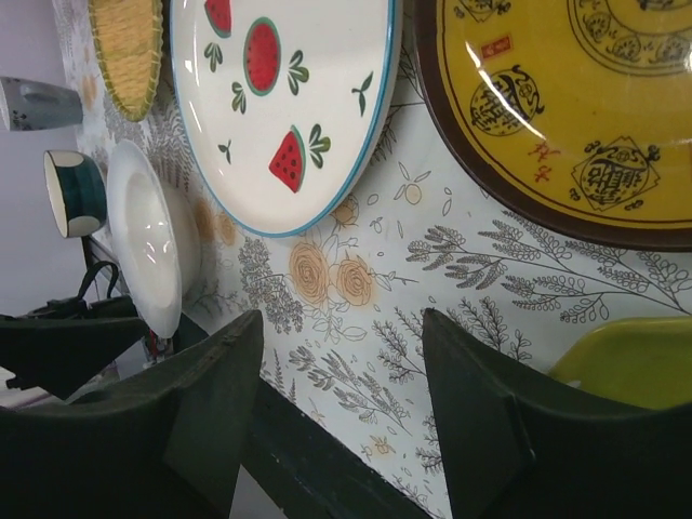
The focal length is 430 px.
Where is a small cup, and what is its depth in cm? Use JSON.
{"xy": [76, 186], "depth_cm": 51.4}
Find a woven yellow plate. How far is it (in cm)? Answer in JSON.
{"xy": [125, 26], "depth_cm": 38.7}
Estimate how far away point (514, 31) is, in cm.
13.9
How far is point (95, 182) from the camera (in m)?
0.533
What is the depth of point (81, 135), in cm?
64.5
